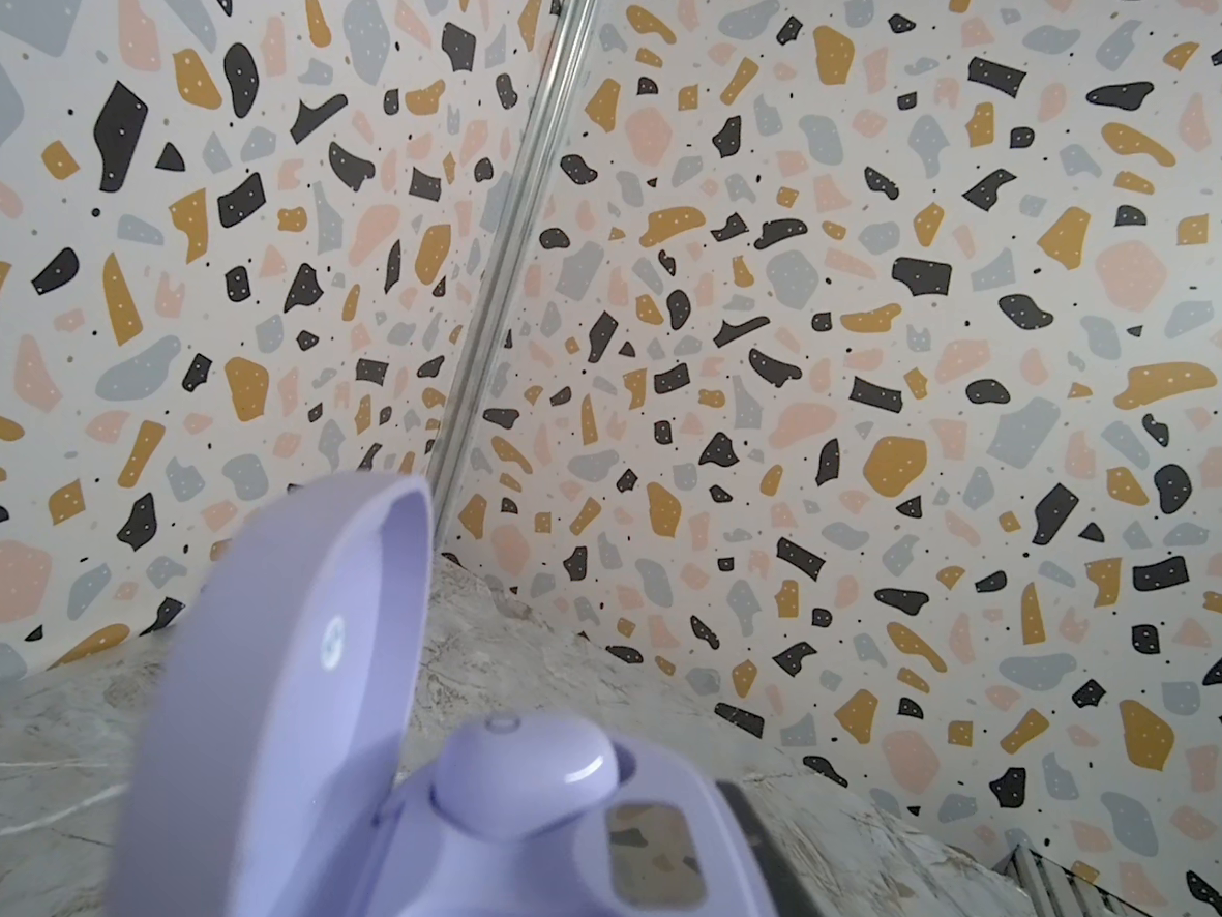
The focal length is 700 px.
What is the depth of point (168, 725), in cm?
6.2
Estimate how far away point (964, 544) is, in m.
0.71
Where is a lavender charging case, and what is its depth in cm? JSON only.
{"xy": [286, 711], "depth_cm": 6.6}
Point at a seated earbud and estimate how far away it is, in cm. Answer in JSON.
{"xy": [547, 789], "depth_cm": 8.1}
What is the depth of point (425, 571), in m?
0.14
